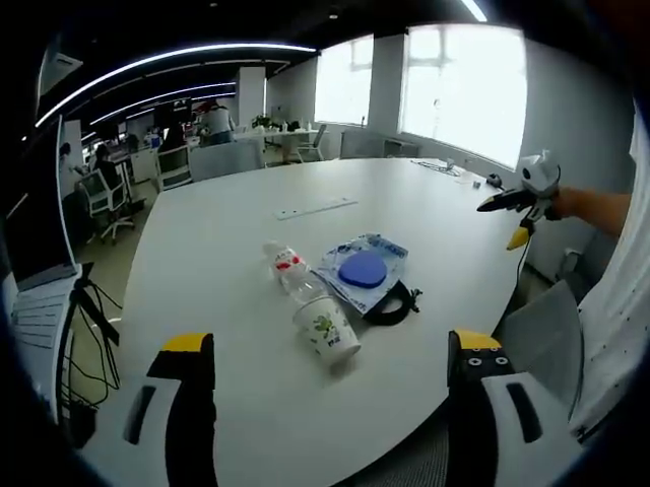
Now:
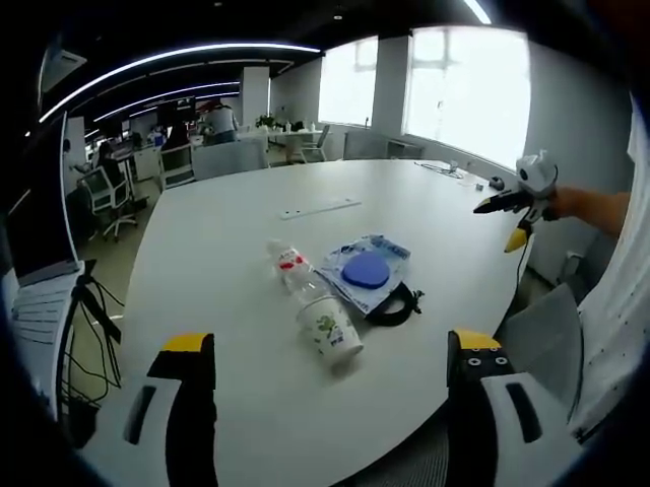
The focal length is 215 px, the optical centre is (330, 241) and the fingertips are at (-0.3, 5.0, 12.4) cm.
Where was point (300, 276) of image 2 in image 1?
[296, 276]
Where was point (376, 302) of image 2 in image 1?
[373, 302]
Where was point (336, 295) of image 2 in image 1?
[333, 295]
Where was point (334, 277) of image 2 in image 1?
[331, 277]
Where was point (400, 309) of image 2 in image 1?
[398, 309]
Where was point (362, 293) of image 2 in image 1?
[359, 293]
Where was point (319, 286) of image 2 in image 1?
[316, 286]
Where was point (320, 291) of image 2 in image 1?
[317, 291]
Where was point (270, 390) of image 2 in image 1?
[267, 390]
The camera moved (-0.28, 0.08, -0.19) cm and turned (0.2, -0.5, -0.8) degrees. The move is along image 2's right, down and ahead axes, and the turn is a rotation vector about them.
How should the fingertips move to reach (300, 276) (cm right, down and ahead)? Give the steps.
Match in image 1: (296, 276)
Lens distortion: small
Without the rotation = (296, 276) rotated by (-0.2, 0.5, 0.8) degrees = (297, 276)
Disparity in x = 297 - 300 = -3 px, too small to triangulate
Estimated depth ≈ 34.8 cm
Right of the camera ≈ -5.1 cm
Down from the camera ≈ 5.7 cm
From the fingertips = (right, down, depth) - fingertips = (-5.1, 5.7, 34.8) - (-0.3, 5.0, 12.4) = (-4.8, 0.7, 22.4) cm
Between the fingers? no
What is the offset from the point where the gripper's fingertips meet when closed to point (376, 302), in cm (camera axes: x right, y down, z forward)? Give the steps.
Match in image 1: (373, 302)
Lens distortion: small
Without the rotation = (373, 302) rotated by (-0.2, 0.5, 0.8) degrees = (374, 304)
Disparity in x = 374 - 376 = -2 px, too small to triangulate
Estimated depth ≈ 31.4 cm
Right of the camera ≈ 7.0 cm
Down from the camera ≈ 9.4 cm
From the fingertips = (right, down, depth) - fingertips = (7.0, 9.4, 31.4) - (-0.3, 5.0, 12.4) = (7.3, 4.4, 19.0) cm
Between the fingers? no
